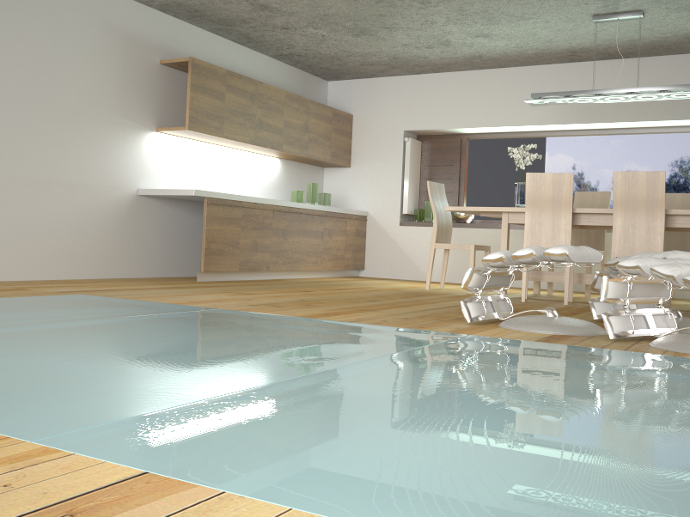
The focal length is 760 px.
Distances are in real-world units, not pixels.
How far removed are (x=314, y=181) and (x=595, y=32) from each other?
3797mm

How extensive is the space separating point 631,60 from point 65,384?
7.39m

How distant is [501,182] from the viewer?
8981 millimetres

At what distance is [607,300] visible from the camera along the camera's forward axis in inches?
139

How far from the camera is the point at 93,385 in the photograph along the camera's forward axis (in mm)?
1943

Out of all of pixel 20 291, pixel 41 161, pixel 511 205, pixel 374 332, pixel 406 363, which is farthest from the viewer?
pixel 511 205

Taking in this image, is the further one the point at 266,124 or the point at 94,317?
the point at 266,124

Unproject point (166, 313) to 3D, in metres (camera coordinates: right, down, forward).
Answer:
(-0.90, 0.28, 3.84)

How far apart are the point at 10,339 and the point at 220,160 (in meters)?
5.28

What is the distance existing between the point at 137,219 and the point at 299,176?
2.77 meters

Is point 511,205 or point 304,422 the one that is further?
point 511,205

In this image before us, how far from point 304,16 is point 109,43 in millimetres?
1751

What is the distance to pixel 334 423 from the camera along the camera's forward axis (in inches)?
65.4

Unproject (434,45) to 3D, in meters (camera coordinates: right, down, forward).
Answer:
(0.91, -2.16, 7.71)

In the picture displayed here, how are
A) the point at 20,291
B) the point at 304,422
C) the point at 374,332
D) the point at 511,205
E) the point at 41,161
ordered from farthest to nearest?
the point at 511,205 > the point at 41,161 > the point at 20,291 > the point at 374,332 > the point at 304,422

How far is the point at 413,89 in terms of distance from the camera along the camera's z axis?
356 inches

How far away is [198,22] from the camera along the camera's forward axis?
284 inches

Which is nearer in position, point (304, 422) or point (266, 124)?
point (304, 422)

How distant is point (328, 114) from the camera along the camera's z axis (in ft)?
29.3

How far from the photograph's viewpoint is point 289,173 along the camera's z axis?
8.93m

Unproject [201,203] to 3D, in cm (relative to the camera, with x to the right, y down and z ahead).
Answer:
(-143, -54, 755)

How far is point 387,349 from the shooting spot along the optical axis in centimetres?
290

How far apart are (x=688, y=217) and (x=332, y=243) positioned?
3.98m
